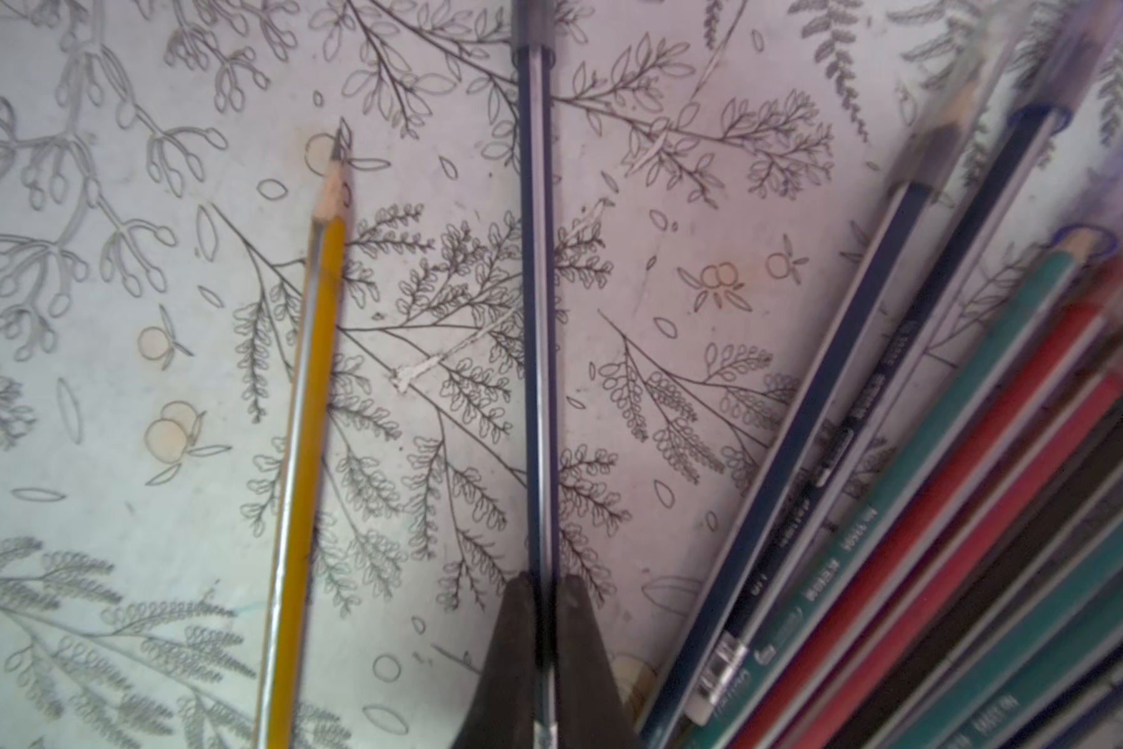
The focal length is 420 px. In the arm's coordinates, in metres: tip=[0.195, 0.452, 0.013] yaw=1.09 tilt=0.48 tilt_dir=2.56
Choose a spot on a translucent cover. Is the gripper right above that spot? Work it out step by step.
Translucent cover: at (533, 25)
Spot straight below the gripper: (545, 597)
Gap right in the image ≈ -0.004 m
Gap up in the image ≈ 0.122 m
Image right, in the arm's axes = (cos(yaw), sin(yaw)) = (cos(1.09), sin(1.09)) = (0.462, 0.887)
Image up, in the arm's axes = (-sin(yaw), cos(yaw)) = (-0.887, 0.462)
Move = gap right × image right + gap up × image up = -0.004 × (0.462, 0.887) + 0.122 × (-0.887, 0.462) = (-0.110, 0.053) m
Target = tip + move = (0.195, 0.452) + (-0.110, 0.053) = (0.085, 0.505) m
Length of the move = √((-0.110)² + 0.053²) = 0.122 m
Lined up (within 0.02 m)? 0.122 ≥ 0.02, so no
